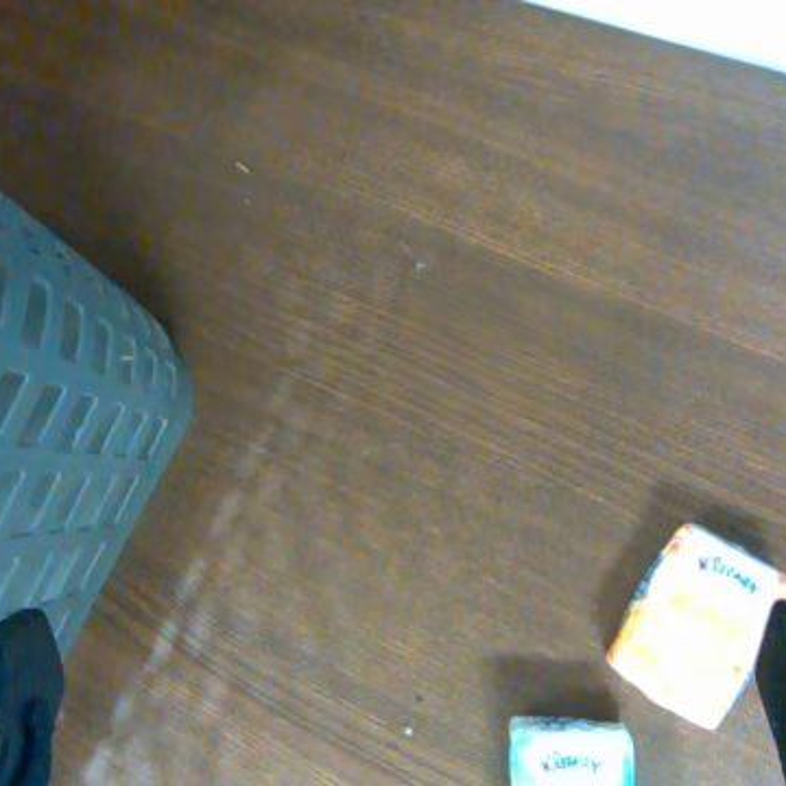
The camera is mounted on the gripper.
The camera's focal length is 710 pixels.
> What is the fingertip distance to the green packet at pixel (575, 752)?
Distance is 26.1 centimeters.
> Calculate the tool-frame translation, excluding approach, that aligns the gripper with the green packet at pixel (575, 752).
You'd move 7.2 centimeters to the right and 20.8 centimeters down.
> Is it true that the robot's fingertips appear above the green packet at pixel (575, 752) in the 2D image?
Yes.
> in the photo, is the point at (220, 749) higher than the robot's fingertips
No.
